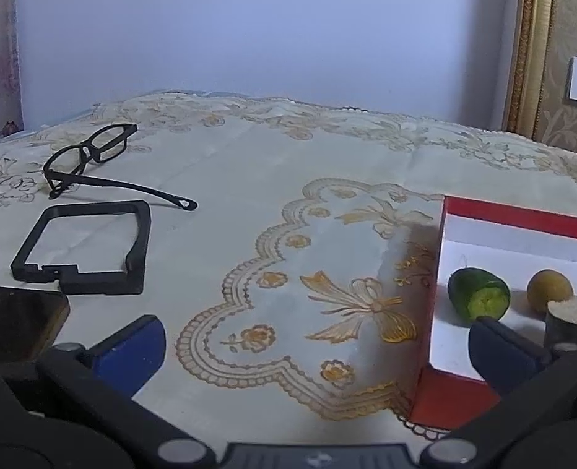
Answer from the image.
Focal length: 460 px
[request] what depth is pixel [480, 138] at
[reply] about 60 centimeters
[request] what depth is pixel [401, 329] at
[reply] about 24 centimeters
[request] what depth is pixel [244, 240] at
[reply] about 32 centimeters
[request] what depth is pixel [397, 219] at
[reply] about 36 centimeters
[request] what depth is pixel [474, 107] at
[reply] about 92 centimeters
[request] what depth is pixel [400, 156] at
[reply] about 50 centimeters
